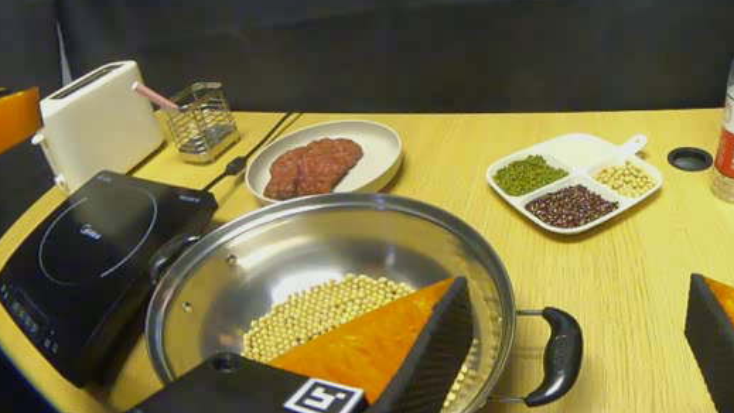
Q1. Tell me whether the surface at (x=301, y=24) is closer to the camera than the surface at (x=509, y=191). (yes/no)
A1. no

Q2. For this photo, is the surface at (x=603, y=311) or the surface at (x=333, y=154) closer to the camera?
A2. the surface at (x=603, y=311)

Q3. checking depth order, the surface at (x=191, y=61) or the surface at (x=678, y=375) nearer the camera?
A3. the surface at (x=678, y=375)

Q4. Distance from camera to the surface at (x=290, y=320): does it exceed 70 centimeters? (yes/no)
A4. no

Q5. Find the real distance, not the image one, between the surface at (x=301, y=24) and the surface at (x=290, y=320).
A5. 55.7 centimeters

